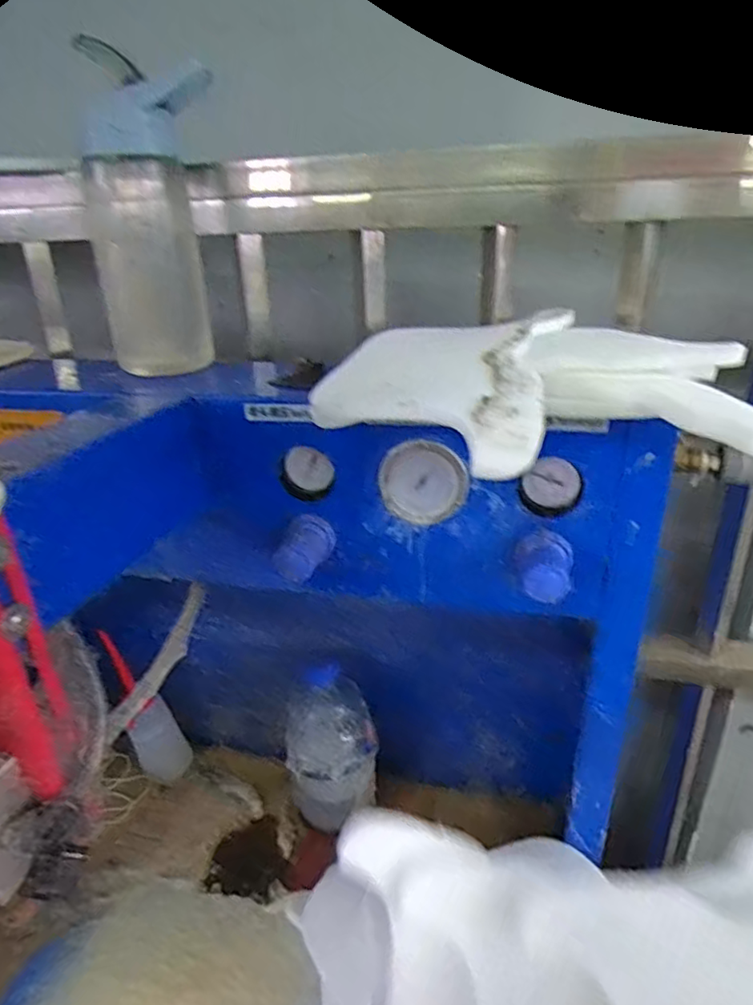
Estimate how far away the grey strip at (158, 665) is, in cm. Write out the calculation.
Endpoints: (205, 591), (109, 745)
Real size ≈ 12.8 cm
Apparent size = √((205 - 109)² + (745 - 591)²) = 181 px
Focal length ≈ 600 px
Distance from the camera = focal length · real size / apparent size = 600 · 12.8 / 181 = 42.4 cm
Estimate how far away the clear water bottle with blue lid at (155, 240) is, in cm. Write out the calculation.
Endpoints: (146, 78), (150, 378)
Real size ≈ 22.4 cm
Apparent size = √((150 - 146)² + (378 - 78)²) = 300 px
Distance from the camera = focal length · real size / apparent size = 600 · 22.4 / 300 = 44.8 cm
